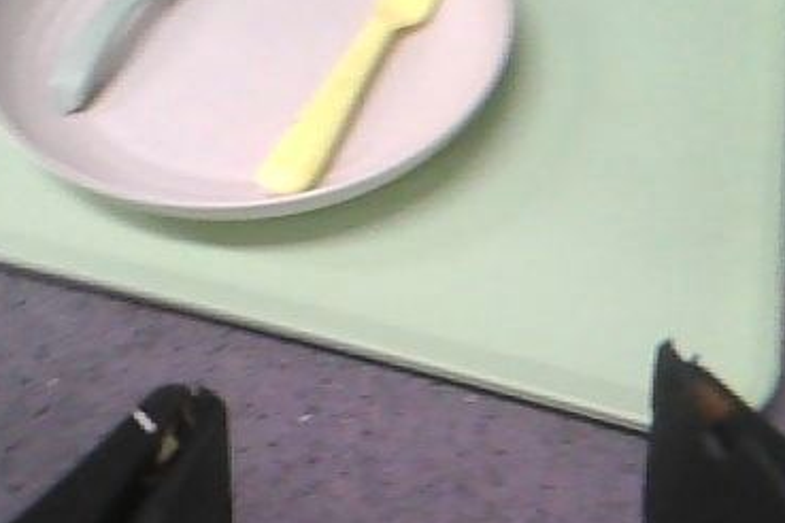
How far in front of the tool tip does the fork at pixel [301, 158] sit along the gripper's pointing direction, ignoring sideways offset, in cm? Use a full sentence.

Measured along the approach axis, the fingertips are short of the fork at pixel [301, 158] by 29.3cm.

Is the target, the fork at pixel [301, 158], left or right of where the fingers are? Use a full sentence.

Aligning the TCP with the fork at pixel [301, 158] requires a shift to the left.

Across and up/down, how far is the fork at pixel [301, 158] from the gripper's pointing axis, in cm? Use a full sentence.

The sideways and vertical offset from the gripper's axis to the fork at pixel [301, 158] is 4.9cm left and 7.2cm down.

